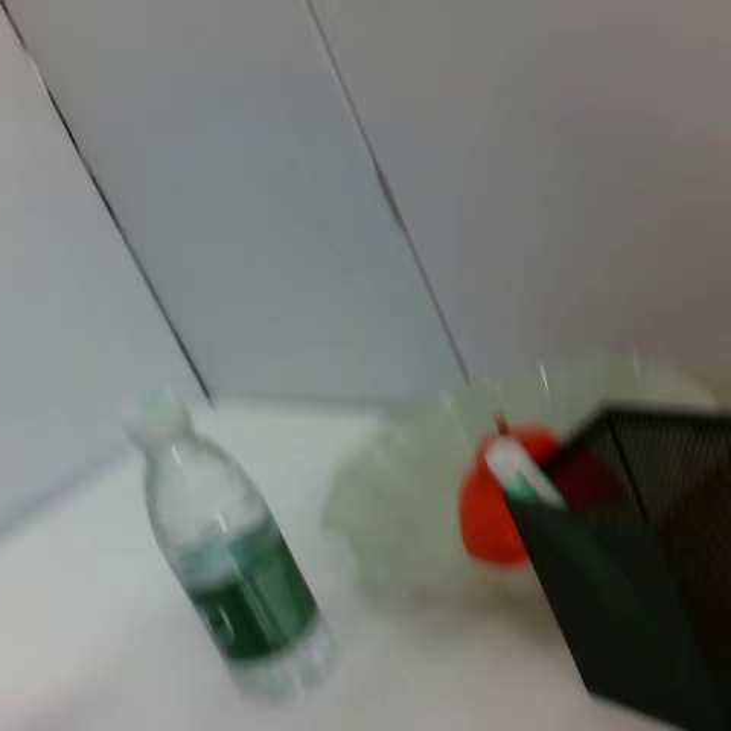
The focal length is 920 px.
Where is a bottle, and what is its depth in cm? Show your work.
Position in the image: (230, 577)
Edges: (148, 408), (304, 689)
Apparent size = sqrt((304 - 148)^2 + (689 - 408)^2) = 321 px
Physical size ≈ 17.3 cm
Distance from the camera = focal length * physical size / apparent size = 920 * 17.3 / 321 = 49.6 cm
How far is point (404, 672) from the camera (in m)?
0.472
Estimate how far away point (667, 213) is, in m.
0.492
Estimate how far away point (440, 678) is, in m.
0.456
